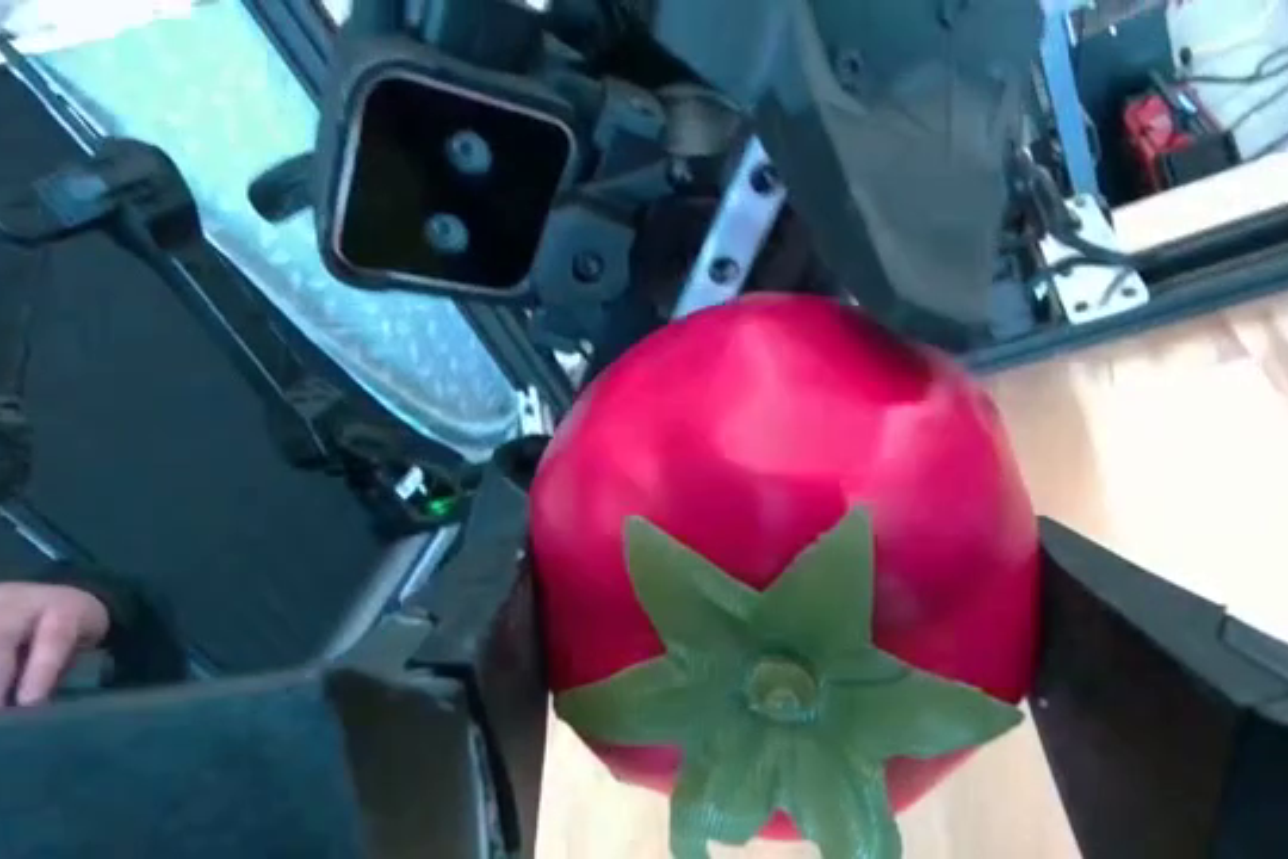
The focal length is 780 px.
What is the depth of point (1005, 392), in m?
0.53
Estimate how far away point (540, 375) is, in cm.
62.7
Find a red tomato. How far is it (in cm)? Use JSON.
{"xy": [769, 418], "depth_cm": 8.4}
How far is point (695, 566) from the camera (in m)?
0.08
